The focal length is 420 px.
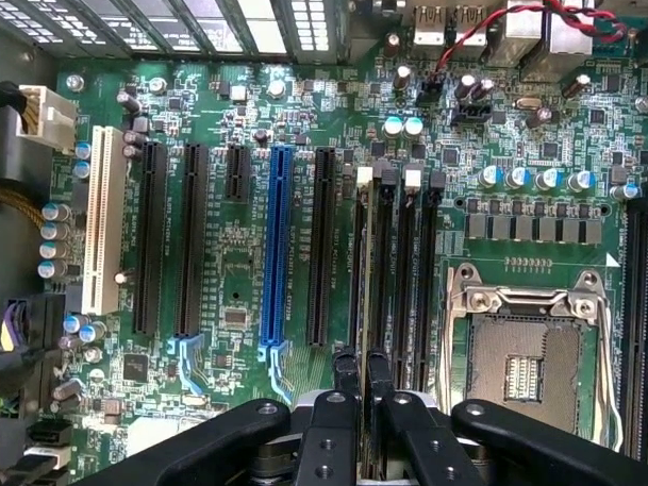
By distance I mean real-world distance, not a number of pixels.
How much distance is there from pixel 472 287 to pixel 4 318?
0.201 m

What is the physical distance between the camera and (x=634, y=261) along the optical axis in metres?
0.185

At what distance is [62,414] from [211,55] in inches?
7.37

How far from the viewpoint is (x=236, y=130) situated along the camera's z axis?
0.201 m

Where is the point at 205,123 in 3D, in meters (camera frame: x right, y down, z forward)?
(-0.057, -0.057, 0.202)

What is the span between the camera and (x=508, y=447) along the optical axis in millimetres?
92

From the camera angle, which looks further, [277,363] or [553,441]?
[277,363]

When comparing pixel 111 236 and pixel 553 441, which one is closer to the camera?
pixel 553 441

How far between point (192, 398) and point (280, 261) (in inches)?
3.08

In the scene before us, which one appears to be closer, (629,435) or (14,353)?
(14,353)

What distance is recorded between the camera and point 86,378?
0.201 meters

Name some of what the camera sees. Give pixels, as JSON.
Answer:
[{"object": "ram", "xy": [363, 265]}]

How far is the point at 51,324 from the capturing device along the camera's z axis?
0.194m

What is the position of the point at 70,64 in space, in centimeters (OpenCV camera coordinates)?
(-12.5, -8.8, 20.6)

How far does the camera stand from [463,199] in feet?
0.637

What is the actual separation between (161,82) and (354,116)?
0.095m

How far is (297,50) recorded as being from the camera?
0.189 metres

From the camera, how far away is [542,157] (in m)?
0.193
